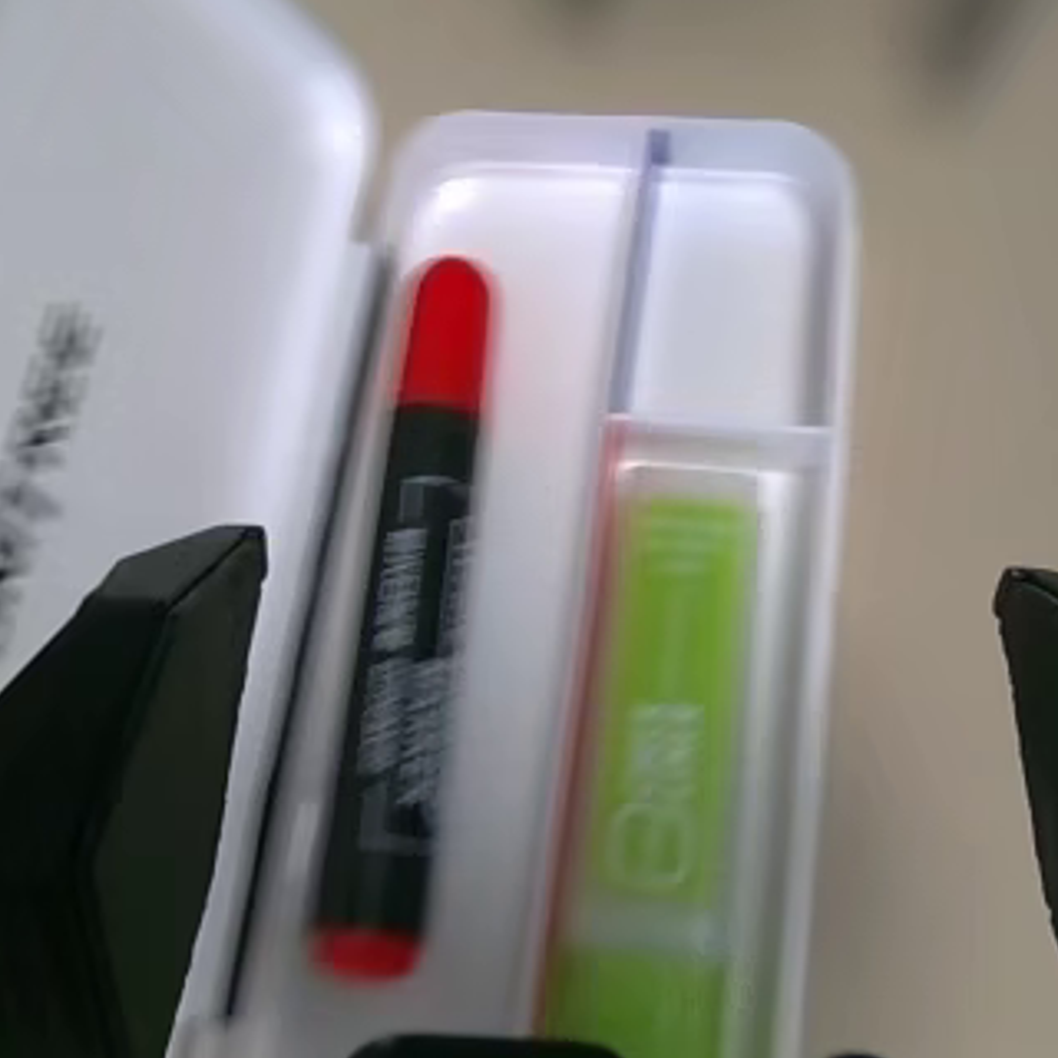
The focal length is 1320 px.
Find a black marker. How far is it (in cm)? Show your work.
Location: (411, 606)
Edges: (360, 977), (472, 268)
Apparent span = sqrt((472 - 360)^2 + (977 - 268)^2) = 718 px
True span: about 12.4 cm
Distance from the camera = focal length * true span / apparent span = 1320 * 12.4 / 718 = 22.8 cm
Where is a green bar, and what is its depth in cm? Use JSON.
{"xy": [652, 775], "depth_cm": 20.2}
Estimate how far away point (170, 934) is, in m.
0.09
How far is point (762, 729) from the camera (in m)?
0.21
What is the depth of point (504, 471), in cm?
23.2
